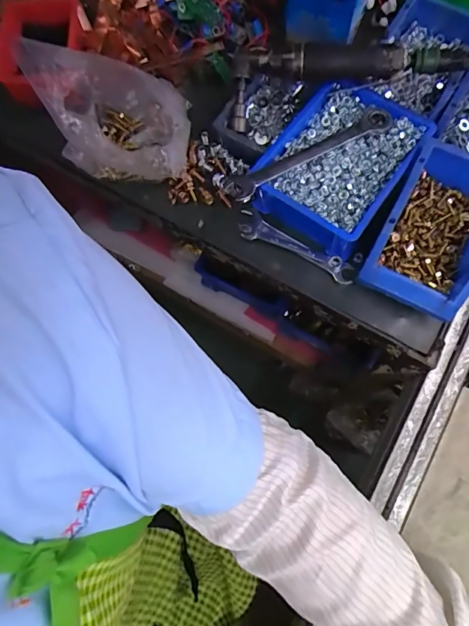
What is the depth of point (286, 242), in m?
0.509
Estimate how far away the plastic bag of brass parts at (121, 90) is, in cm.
51.4
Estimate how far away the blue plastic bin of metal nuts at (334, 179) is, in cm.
52.0
